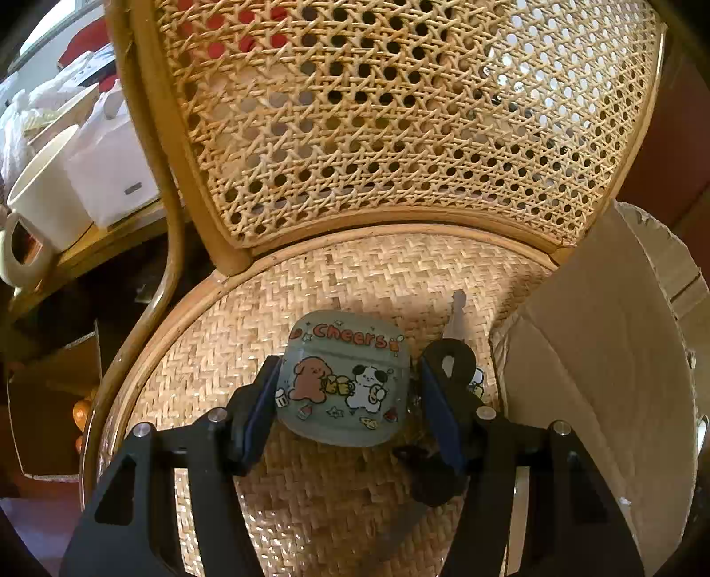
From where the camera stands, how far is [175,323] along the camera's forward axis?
13.8 cm

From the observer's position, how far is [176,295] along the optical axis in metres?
0.150

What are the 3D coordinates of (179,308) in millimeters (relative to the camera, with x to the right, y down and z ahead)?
(-106, 11, 144)

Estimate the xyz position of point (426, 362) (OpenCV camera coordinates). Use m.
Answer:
(0.030, 0.029, 0.105)

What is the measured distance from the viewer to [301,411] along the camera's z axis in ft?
0.306

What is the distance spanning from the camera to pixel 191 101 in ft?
0.267

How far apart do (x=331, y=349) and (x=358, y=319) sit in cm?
1.8

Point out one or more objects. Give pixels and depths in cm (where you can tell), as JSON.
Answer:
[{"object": "white box", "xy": [111, 169]}, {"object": "woven rattan chair seat", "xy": [249, 324], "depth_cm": 14.3}, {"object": "pale blue earbud case", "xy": [344, 380], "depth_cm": 9.8}, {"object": "box wall", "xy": [590, 377]}, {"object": "cream mug", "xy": [45, 213]}]

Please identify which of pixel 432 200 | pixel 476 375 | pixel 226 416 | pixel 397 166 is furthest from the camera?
pixel 432 200

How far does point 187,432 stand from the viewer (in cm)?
6.3

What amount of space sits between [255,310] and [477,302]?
0.136 metres

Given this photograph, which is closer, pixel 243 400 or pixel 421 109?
pixel 243 400

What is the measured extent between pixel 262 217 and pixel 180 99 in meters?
0.080

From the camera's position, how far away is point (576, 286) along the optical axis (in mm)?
80

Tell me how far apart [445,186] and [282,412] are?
0.543 feet

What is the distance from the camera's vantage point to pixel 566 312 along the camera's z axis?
85mm

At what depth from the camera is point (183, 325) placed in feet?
0.459

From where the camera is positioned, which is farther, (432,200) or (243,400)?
(432,200)
